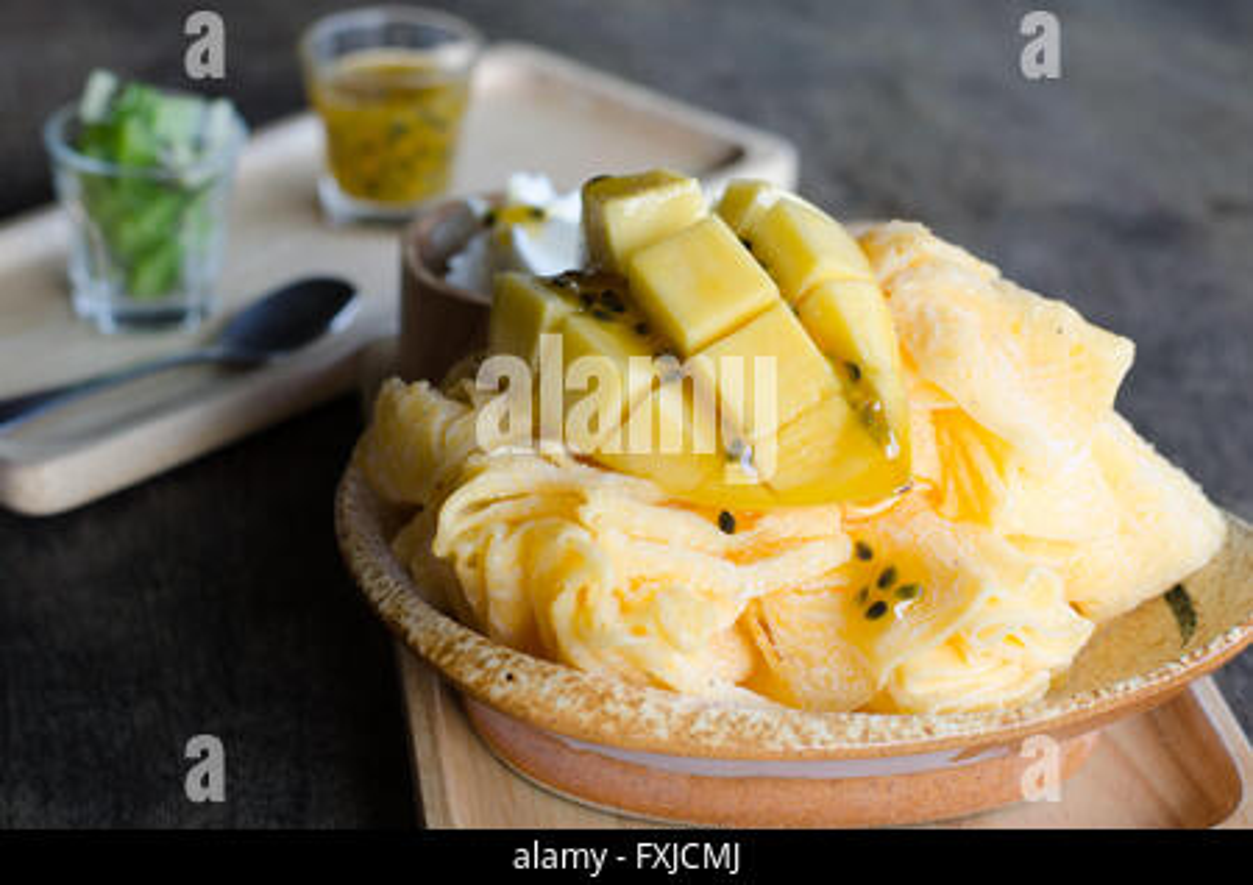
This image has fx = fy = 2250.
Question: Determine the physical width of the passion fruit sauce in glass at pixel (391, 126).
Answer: ~48 mm

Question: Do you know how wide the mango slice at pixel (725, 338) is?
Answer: ~58 mm

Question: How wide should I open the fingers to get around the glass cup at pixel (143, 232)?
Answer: ~49 mm

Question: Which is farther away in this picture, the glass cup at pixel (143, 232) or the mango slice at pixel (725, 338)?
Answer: The glass cup

